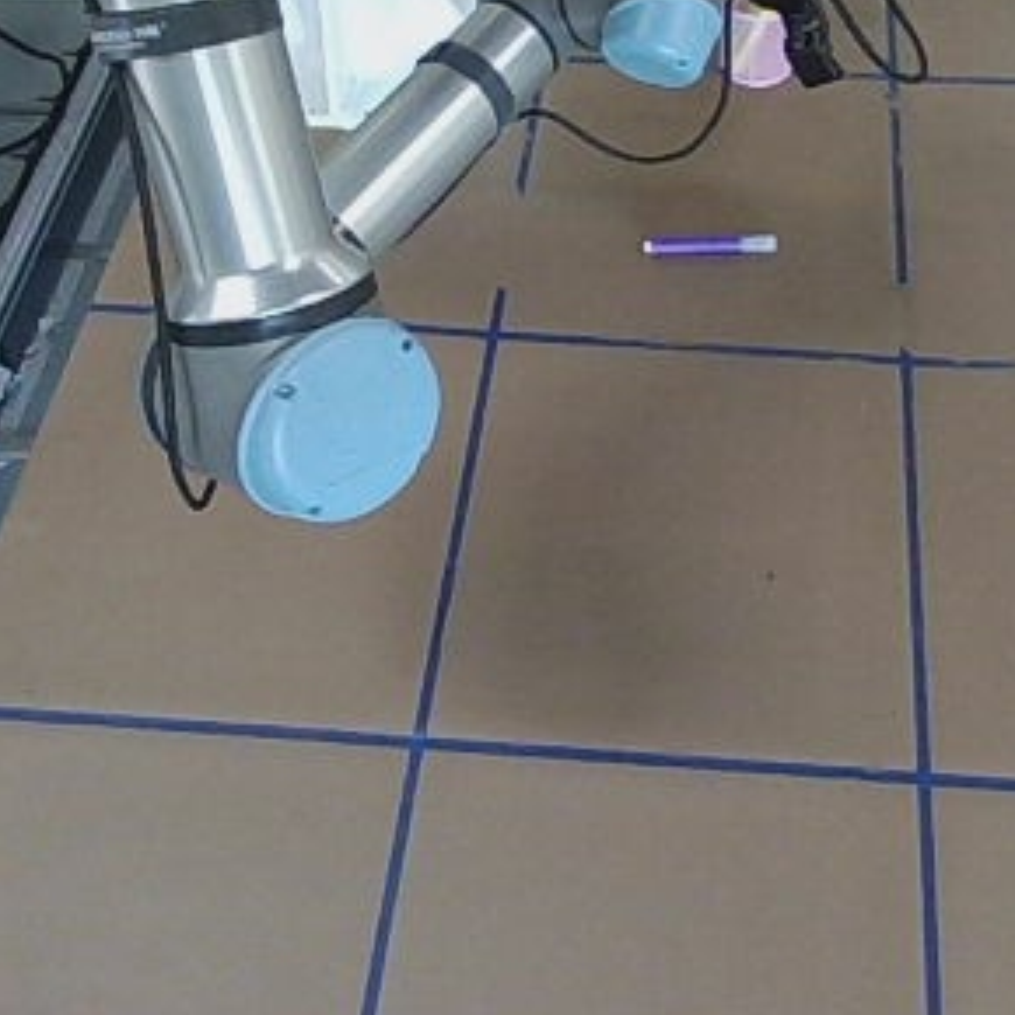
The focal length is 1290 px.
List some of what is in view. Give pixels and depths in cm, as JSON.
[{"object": "purple highlighter pen", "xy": [733, 246], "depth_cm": 131.8}]
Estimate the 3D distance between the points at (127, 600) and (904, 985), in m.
0.694
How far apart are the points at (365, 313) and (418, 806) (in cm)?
47.0
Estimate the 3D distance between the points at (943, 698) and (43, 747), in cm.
71.8
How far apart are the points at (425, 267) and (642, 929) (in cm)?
66.9
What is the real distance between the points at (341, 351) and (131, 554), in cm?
55.6
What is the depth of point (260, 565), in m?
1.114
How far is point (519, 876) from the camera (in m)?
0.966
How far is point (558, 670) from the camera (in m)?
1.060
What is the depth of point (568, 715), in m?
1.038
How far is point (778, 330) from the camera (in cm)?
126.0
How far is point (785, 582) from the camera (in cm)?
110.6
